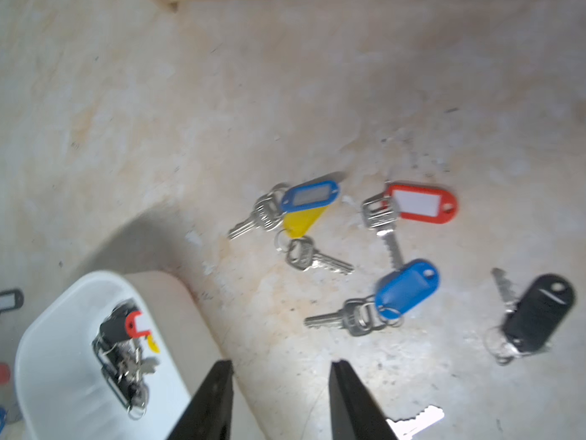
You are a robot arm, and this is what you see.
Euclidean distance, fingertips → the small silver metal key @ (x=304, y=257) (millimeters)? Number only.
135
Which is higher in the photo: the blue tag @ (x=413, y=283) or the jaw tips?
the blue tag @ (x=413, y=283)
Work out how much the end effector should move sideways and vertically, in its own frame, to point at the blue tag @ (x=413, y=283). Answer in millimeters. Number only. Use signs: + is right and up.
(100, -40)
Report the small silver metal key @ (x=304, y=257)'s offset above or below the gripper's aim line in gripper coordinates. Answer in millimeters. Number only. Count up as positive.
-40
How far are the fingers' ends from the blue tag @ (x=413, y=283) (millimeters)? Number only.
145
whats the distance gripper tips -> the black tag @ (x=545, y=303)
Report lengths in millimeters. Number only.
192
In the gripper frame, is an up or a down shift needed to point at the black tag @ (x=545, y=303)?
down
